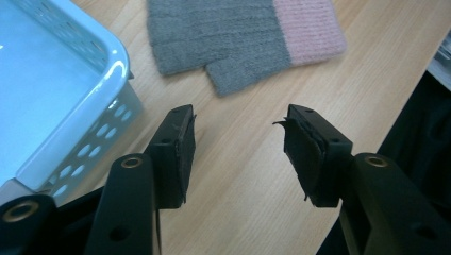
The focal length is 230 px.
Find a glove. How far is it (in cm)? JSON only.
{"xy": [239, 37], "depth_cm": 19.6}
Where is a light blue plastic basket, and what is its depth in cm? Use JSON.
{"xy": [79, 130], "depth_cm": 9.0}
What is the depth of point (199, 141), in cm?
17.7
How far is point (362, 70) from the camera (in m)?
0.206
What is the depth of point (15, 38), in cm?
17.2
